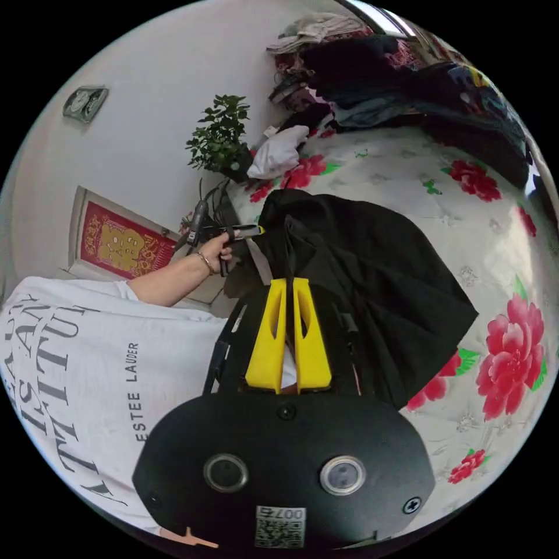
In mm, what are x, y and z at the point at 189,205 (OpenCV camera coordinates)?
(-608, -522, 913)

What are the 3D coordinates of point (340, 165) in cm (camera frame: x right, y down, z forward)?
(16.7, -33.5, 37.2)

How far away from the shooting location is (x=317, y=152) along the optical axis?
1.502ft

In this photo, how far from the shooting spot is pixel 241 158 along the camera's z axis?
21.38 inches

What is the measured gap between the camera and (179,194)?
2.774ft

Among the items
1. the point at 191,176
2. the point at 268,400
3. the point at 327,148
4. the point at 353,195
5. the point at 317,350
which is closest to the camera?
the point at 268,400

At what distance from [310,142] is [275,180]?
23.5 cm

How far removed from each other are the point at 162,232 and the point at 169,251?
0.583ft

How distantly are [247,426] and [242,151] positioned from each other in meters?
0.794

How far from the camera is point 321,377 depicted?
0.059m

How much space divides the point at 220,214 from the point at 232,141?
455mm

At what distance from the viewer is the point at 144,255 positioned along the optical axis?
1037 mm

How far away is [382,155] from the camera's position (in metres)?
0.295

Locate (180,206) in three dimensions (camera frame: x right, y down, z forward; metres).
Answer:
(-0.670, -0.514, 0.892)

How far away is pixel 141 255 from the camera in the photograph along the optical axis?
102.3cm

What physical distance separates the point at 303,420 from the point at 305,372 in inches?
0.84

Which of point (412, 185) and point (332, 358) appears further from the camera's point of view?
point (412, 185)

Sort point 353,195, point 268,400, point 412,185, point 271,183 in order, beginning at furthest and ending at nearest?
point 271,183 > point 353,195 > point 412,185 > point 268,400

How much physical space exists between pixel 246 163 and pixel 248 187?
12.1 centimetres

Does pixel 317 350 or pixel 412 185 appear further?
pixel 412 185

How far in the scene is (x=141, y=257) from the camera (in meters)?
1.032

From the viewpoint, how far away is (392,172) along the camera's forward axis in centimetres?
26.8
